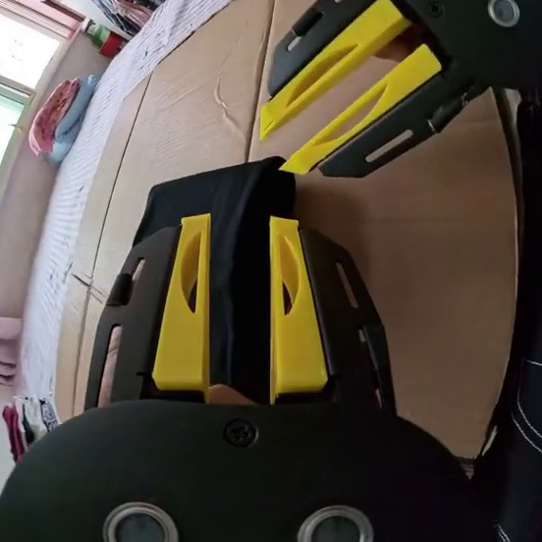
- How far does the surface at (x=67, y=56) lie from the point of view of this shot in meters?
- 2.20 m
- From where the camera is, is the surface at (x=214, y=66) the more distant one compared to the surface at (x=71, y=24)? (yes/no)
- no
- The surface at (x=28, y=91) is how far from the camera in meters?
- 2.08 m
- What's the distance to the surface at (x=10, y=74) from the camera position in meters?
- 1.81 m
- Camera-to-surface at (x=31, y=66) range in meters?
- 1.99 m
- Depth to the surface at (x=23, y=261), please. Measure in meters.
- 2.35 m
